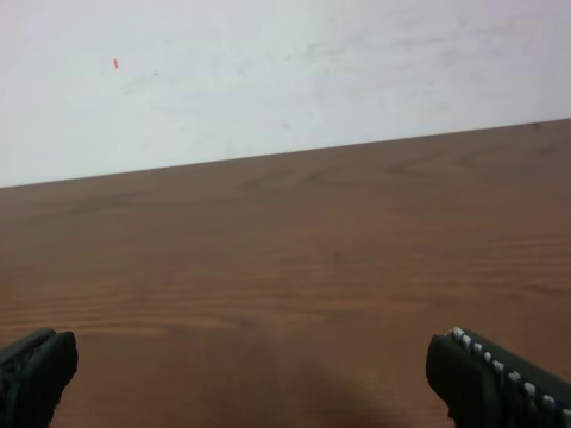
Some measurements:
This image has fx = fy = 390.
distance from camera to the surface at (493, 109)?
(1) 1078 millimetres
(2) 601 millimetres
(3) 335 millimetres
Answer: (2)
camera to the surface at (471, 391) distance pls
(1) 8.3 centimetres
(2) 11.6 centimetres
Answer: (1)
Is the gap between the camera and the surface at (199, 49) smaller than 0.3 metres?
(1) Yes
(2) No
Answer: (2)
